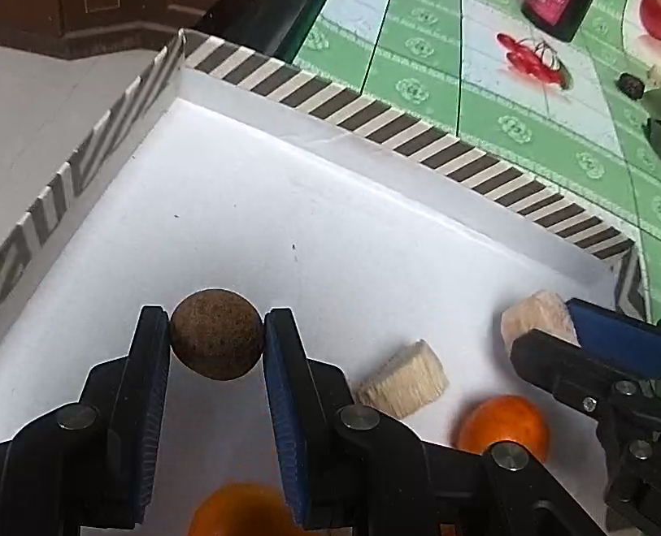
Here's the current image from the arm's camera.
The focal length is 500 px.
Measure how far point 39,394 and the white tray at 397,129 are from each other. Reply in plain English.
approx 16.1cm
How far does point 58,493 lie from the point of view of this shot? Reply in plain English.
I'd estimate 5.9cm.
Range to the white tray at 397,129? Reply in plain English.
19.3cm, roughly.
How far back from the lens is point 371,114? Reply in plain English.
It's roughly 19.1cm from the lens.
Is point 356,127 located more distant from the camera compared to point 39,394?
yes
